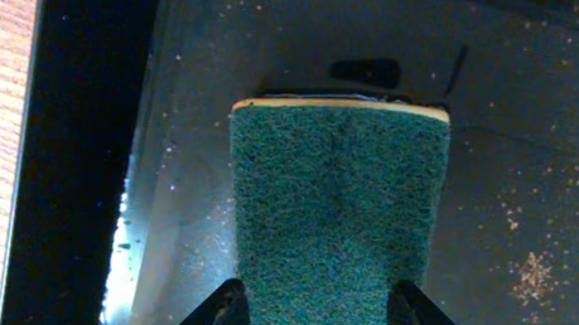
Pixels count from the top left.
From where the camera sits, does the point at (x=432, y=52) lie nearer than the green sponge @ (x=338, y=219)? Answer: No.
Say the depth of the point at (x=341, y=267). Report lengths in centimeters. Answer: 10.0cm.
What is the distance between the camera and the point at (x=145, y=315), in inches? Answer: 5.7in.
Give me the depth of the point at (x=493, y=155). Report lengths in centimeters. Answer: 12.1cm.
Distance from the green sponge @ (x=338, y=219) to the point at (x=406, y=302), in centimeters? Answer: 2.6cm.
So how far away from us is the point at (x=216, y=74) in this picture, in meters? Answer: 0.128m.
